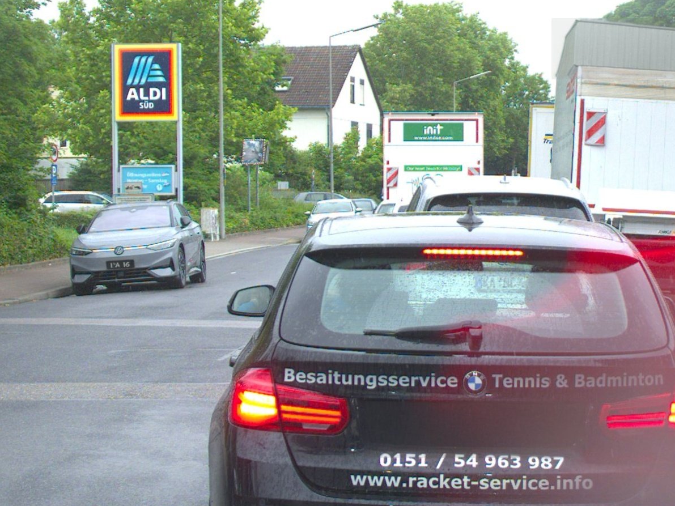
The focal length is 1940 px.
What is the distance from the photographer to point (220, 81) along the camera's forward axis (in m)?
73.7

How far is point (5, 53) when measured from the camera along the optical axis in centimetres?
3901

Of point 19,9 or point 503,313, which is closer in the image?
point 503,313

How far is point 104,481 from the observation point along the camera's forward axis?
10245 millimetres

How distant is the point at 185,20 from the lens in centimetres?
7215

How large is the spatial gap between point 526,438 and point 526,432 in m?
0.08

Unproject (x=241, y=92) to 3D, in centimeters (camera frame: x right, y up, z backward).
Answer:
(-357, 594, -7222)

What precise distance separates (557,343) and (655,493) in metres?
0.85

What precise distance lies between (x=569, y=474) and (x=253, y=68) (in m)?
68.3

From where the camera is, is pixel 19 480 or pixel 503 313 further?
pixel 19 480

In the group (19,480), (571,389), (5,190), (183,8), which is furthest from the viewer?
(183,8)

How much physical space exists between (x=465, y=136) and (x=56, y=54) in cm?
883

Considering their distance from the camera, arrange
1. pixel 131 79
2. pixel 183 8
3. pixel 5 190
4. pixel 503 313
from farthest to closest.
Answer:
1. pixel 183 8
2. pixel 131 79
3. pixel 5 190
4. pixel 503 313

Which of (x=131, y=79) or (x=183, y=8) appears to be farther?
(x=183, y=8)

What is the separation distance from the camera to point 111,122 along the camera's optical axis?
72437 millimetres

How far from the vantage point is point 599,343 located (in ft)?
21.8

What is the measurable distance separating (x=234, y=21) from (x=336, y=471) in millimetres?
66531

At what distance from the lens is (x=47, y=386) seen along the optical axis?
15.3 m

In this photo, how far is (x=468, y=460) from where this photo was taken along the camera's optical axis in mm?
6054

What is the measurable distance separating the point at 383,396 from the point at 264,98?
67.0 meters

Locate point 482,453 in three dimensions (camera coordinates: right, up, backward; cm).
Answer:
(45, -61, -599)

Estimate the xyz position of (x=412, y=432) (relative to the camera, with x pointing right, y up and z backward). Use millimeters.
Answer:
(230, -549, -5980)

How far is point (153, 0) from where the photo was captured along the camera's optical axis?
237 feet
